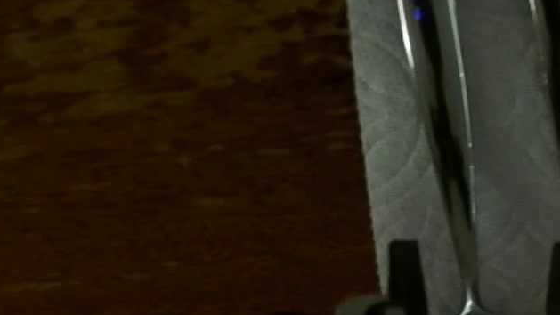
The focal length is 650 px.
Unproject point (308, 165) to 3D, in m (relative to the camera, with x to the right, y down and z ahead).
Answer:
(0.009, 0.002, 0.191)

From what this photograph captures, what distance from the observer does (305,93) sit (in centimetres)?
18.4

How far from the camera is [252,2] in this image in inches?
6.95

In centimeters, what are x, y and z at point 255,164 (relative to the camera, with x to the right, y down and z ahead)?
(-0.7, 0.2, 19.2)

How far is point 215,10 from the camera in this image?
0.584 feet

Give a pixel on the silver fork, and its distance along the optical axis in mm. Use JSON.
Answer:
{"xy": [450, 145], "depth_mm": 181}

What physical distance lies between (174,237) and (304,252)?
0.129 ft

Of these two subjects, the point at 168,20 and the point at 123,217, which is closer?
the point at 168,20

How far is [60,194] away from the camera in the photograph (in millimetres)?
200

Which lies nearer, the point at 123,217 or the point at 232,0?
the point at 232,0

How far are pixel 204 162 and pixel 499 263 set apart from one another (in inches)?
3.72

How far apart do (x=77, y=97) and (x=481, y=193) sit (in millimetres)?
116

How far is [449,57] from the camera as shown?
17.4 cm

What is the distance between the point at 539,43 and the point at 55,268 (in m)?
0.156

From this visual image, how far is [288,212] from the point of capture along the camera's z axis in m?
0.197

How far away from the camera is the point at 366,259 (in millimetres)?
200

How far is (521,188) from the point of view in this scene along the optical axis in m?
0.183
